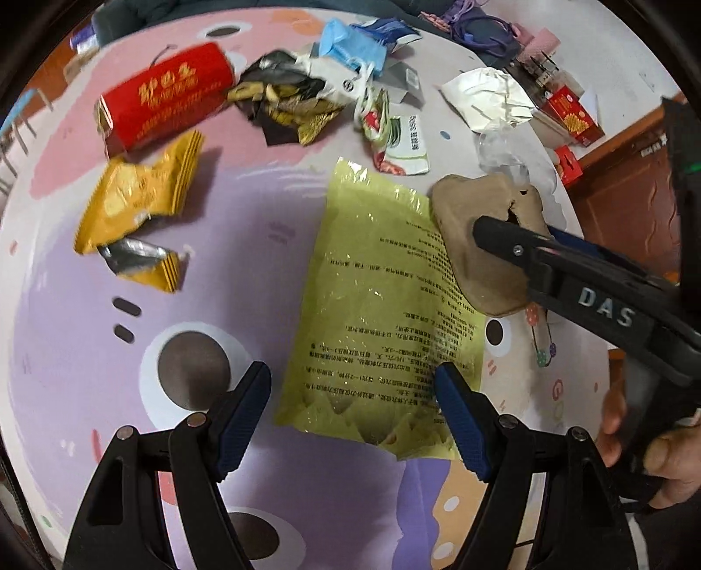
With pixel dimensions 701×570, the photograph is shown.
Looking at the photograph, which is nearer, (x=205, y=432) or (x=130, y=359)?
(x=205, y=432)

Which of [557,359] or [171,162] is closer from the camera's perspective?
[171,162]

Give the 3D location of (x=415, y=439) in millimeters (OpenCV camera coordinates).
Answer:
(28, 60, 100)

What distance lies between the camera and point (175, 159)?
0.323ft

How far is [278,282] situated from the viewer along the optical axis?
133 millimetres

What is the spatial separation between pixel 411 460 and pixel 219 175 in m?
0.200

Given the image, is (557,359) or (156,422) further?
(557,359)

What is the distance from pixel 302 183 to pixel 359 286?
0.248 feet

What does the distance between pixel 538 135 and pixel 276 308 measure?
170.9cm

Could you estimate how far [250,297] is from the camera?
127 mm

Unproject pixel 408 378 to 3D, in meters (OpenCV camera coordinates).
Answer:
(0.025, 0.034, 0.108)

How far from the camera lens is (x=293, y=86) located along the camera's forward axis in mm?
110

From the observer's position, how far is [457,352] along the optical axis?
0.424 feet

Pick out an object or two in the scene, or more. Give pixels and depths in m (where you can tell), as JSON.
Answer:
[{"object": "cup carrier", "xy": [482, 210], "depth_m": 0.133}, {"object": "flat yellow-green bag", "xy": [381, 302], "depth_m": 0.117}, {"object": "red box", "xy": [166, 91]}, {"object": "dark crumpled wrapper", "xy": [285, 101], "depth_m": 0.116}]

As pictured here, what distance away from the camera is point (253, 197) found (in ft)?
0.453

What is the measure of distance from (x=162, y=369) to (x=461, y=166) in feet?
0.820

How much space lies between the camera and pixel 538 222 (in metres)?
0.129

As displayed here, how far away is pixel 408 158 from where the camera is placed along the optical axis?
170mm
